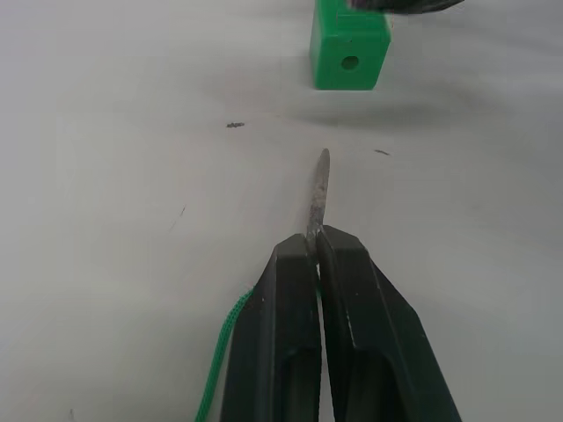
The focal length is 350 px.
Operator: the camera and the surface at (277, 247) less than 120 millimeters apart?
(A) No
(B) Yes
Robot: B
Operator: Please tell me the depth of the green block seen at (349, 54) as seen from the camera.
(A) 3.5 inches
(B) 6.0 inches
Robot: B
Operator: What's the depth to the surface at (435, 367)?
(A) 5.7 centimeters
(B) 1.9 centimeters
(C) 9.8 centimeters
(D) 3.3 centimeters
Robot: A
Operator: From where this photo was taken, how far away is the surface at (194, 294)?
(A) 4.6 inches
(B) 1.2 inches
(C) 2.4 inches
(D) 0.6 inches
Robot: A
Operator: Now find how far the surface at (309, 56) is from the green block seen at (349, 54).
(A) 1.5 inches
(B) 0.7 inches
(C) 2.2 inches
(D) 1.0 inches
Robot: A
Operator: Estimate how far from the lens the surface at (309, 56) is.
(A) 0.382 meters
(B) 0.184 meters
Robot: B
